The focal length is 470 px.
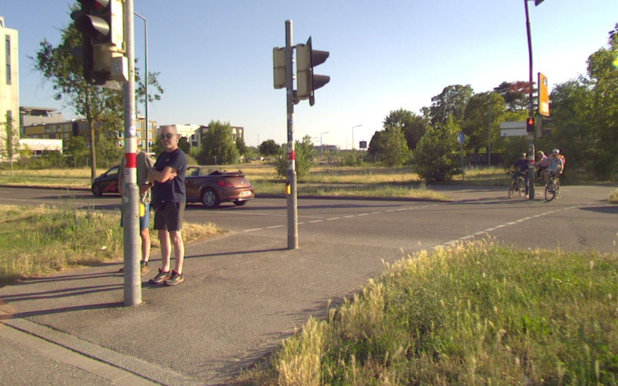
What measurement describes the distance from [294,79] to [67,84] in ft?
95.9

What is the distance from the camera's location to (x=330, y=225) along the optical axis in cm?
936

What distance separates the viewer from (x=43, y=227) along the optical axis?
8706 millimetres

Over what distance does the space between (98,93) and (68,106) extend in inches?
79.2

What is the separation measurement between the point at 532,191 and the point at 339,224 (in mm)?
12879

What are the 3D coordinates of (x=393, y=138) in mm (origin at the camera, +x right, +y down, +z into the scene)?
(10979, -6861, 60233)

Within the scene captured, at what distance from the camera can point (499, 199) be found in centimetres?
1656

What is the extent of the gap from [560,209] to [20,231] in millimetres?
12556

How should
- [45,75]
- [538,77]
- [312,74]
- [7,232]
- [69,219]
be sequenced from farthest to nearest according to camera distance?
1. [45,75]
2. [538,77]
3. [69,219]
4. [7,232]
5. [312,74]

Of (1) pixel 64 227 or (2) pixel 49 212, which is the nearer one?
(1) pixel 64 227

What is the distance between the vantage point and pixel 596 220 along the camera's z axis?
999 cm

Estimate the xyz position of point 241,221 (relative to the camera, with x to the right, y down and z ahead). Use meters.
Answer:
(-1.43, 0.59, 10.03)

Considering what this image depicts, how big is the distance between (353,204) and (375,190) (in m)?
4.76

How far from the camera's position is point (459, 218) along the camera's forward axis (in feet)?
34.6

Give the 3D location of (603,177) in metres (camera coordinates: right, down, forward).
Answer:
(16.39, -0.83, 25.90)

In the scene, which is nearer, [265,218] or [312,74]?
[312,74]

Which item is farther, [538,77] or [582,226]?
[538,77]

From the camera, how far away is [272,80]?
7205mm

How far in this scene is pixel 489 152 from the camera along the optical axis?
3107 inches

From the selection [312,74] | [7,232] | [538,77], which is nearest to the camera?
[312,74]

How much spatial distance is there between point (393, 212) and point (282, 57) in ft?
19.2

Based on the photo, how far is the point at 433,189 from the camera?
20.2 metres

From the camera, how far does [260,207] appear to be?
13.9 metres
